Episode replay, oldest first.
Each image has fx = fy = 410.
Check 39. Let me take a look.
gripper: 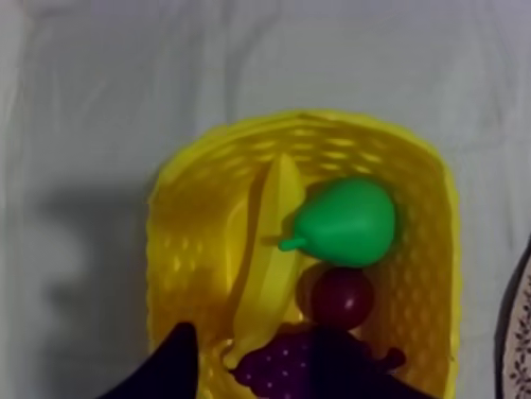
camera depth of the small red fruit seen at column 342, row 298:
28.5cm
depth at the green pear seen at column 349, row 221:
27.3cm
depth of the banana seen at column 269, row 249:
30.0cm
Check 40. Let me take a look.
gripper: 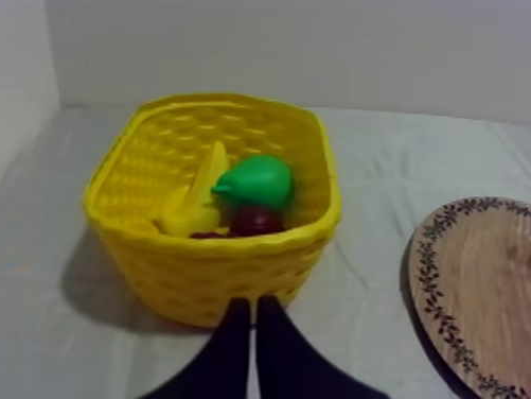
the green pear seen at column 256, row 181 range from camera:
37.6cm
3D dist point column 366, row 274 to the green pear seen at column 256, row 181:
13.1cm
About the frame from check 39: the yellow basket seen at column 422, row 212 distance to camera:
26.1cm
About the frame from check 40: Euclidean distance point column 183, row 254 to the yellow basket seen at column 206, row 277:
2.5cm
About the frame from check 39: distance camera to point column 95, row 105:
36.0cm
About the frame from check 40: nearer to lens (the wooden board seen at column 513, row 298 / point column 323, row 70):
The wooden board seen at column 513, row 298
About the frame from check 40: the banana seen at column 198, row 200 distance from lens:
38.2cm
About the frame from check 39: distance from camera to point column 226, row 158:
26.5cm
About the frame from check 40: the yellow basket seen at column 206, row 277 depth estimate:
25.3cm
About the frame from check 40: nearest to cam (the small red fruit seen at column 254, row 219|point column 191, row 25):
The small red fruit seen at column 254, row 219
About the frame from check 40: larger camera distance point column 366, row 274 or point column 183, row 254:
Point column 366, row 274
